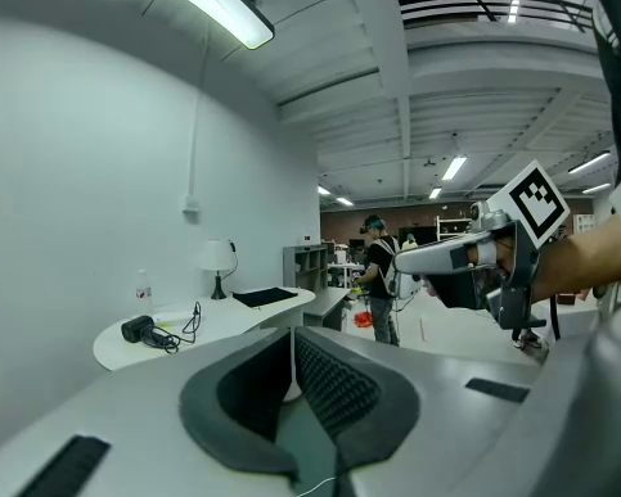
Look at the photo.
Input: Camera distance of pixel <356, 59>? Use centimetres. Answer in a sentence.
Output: Pixel <356, 59> appears at a camera distance of 119 cm.
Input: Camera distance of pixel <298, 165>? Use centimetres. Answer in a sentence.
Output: Pixel <298, 165> appears at a camera distance of 219 cm.
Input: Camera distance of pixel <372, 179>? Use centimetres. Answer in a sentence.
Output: Pixel <372, 179> appears at a camera distance of 440 cm.
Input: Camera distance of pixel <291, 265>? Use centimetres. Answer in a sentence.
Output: Pixel <291, 265> appears at a camera distance of 187 cm.
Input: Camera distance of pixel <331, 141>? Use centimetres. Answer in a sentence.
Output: Pixel <331, 141> appears at a camera distance of 273 cm.
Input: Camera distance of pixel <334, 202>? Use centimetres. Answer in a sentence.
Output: Pixel <334, 202> appears at a camera distance of 479 cm.
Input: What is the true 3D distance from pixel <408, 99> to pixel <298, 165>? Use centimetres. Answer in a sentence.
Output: The 3D distance between pixel <408, 99> and pixel <298, 165> comes to 137 cm.
